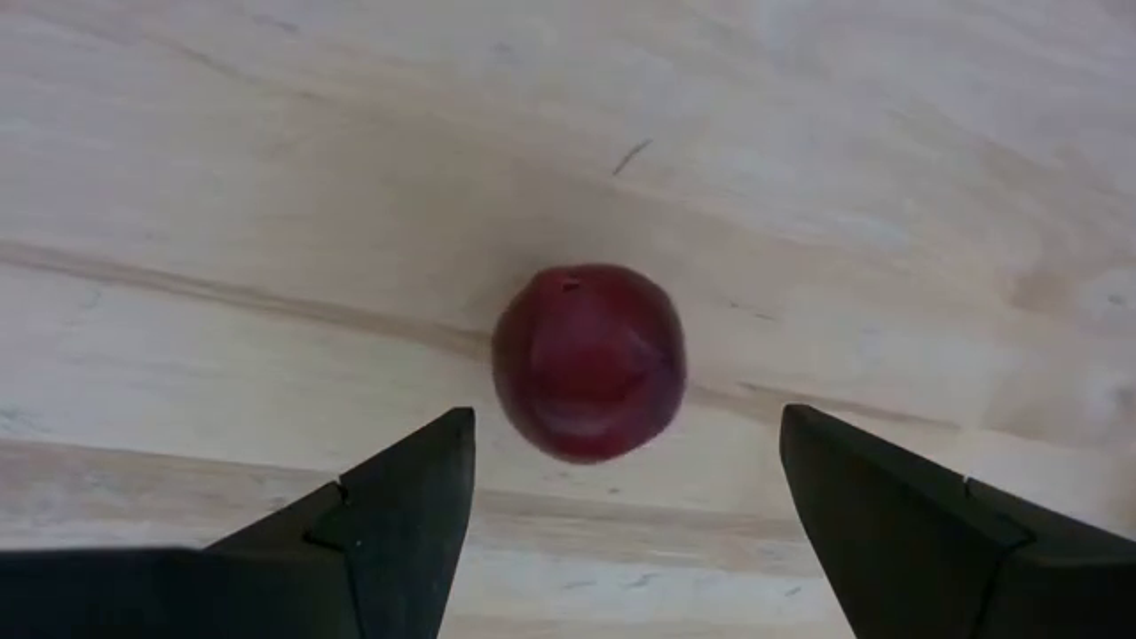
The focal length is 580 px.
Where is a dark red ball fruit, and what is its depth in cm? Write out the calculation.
Position in the image: (588, 361)
Edges: (589, 265), (589, 462)
Size in the image = 462 - 265 = 197 px
Real size ≈ 4.6 cm
Depth = focal length * real size / size in the image = 580 * 4.6 / 197 = 13.5 cm
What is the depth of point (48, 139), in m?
0.120
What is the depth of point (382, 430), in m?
0.161
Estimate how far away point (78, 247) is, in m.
0.128
